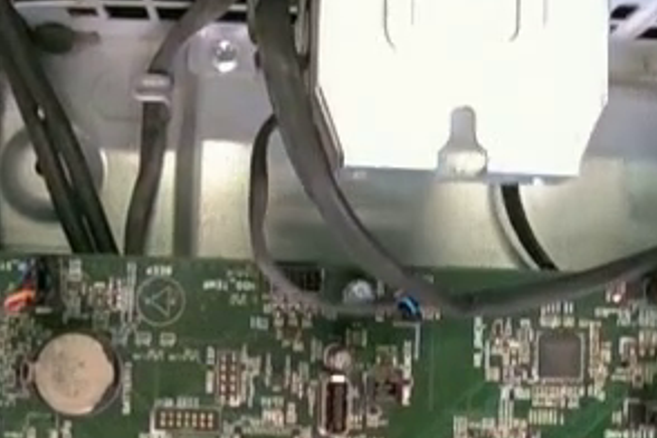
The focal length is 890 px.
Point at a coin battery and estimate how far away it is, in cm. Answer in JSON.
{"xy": [74, 372], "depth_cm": 22.1}
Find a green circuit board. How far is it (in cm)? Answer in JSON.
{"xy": [224, 423], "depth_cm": 22.7}
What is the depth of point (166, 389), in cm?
22.7
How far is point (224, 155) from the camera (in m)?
0.242
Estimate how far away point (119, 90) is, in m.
0.247
